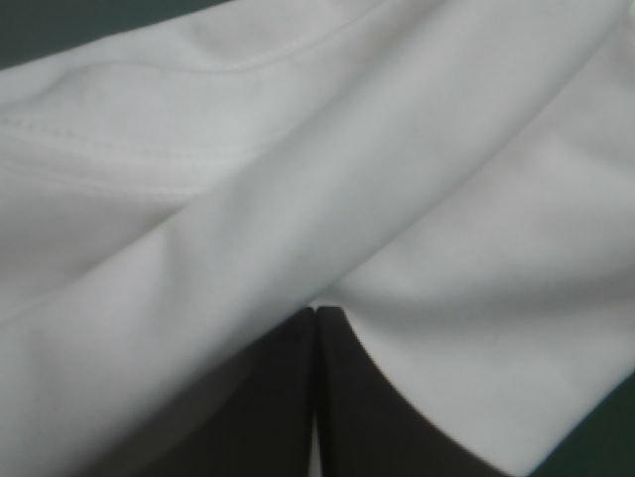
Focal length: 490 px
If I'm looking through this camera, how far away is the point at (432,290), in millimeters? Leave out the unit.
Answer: 136
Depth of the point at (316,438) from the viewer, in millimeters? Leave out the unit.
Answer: 111
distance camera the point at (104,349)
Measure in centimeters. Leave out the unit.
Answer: 10.4
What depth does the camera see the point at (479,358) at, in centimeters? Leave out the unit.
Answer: 14.1
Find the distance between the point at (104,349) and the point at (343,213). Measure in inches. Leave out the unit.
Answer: 2.4
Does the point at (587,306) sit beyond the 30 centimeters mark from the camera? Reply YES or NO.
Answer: NO
